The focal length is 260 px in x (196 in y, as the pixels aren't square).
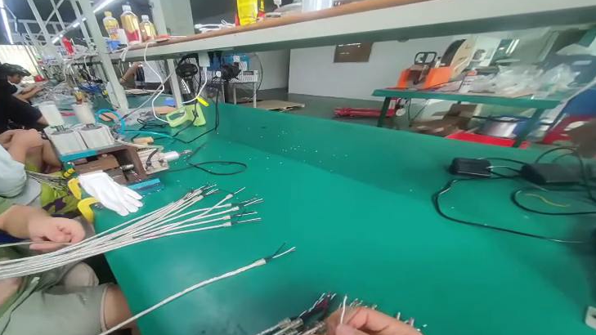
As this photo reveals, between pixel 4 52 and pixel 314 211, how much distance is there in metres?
8.824

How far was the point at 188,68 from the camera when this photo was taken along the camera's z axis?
192.3 cm

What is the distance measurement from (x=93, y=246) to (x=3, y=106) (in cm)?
111.1

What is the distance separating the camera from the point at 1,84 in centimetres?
80.4

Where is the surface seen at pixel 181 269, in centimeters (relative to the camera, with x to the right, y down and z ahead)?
(-18.2, 21.1, 36.2)

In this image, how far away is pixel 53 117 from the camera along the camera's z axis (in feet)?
1.419

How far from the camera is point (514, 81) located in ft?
7.493

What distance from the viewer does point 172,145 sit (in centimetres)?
94.2

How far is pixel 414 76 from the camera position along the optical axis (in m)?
2.477

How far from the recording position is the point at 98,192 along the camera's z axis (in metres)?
0.467

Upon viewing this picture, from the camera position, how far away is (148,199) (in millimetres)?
541

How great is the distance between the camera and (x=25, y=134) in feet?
2.780

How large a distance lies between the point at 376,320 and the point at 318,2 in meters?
0.588

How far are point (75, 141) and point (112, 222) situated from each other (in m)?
0.238

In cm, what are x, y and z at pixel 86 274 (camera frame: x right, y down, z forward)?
(-65.7, 44.1, 66.9)

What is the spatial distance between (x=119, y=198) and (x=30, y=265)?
0.728ft

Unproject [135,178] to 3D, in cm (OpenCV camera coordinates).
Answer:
(-40.6, 3.7, 57.9)
